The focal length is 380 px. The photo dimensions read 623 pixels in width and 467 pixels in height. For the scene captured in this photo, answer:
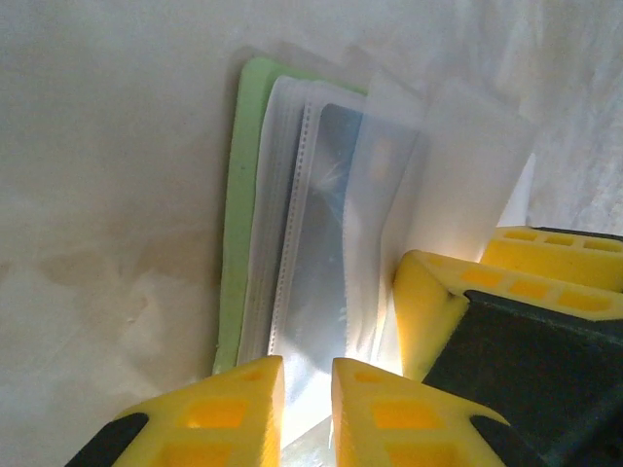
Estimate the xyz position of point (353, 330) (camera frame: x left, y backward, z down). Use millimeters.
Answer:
(-16, -123, 30)

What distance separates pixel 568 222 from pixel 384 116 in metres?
0.235

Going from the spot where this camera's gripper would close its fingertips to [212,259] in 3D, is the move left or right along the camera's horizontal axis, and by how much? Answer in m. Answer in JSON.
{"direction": "left", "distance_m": 0.022}

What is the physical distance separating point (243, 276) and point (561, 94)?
0.650ft

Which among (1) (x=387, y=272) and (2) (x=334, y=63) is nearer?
(2) (x=334, y=63)

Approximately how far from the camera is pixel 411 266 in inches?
4.82

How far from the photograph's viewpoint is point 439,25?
117mm

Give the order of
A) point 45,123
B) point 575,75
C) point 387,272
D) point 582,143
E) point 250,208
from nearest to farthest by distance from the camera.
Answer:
point 45,123, point 250,208, point 387,272, point 575,75, point 582,143

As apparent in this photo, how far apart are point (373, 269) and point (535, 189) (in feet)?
0.470

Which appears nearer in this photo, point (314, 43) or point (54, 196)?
point (54, 196)

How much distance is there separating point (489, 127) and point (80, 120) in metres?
0.147

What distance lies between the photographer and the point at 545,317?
0.265 ft

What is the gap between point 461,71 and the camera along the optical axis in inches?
5.18

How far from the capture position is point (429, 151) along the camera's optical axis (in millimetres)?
131

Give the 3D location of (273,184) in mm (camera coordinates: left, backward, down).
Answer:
(8, -90, -12)

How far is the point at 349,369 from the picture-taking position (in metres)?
0.082

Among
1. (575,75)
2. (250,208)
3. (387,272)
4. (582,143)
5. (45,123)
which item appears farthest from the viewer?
(582,143)

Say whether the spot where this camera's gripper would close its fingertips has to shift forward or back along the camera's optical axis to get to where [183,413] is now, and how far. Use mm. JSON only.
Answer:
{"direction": "back", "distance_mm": 28}

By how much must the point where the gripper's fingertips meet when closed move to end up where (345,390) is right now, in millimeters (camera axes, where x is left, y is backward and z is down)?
(-7, 21, -5)

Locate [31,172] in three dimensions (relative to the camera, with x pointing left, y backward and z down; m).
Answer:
(0.044, -0.061, -0.010)

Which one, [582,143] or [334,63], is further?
[582,143]

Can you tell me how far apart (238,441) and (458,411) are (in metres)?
0.037

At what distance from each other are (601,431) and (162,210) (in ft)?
0.333

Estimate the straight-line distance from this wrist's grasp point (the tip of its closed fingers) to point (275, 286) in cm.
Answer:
2.4

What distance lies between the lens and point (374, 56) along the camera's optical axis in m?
0.103

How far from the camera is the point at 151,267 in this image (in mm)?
79

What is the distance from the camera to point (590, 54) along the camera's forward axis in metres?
0.207
